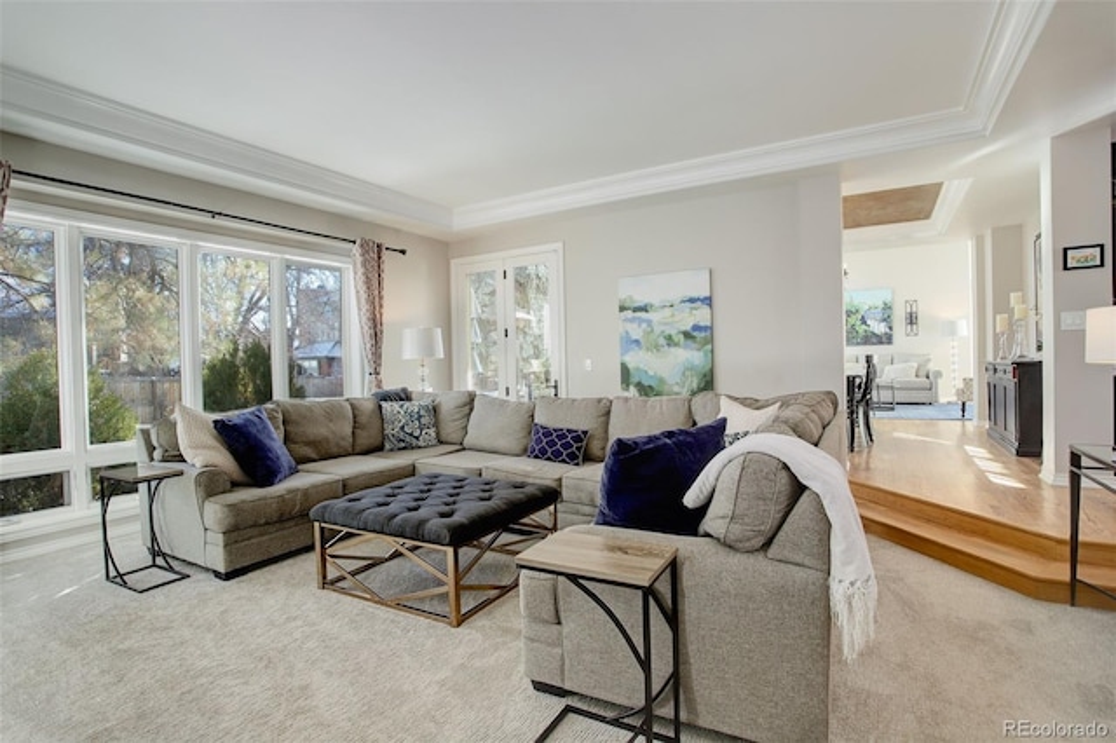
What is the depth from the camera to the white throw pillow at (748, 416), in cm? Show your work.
Opposite edges: (718, 415), (773, 420)
True size across the line of sight ≈ 31.4 cm
Apparent size = sqrt((773 - 718)^2 + (420 - 415)^2) = 55 px
Focal length ≈ 560 px
Depth = focal length * true size / apparent size = 560 * 31.4 / 55 = 319.7 cm
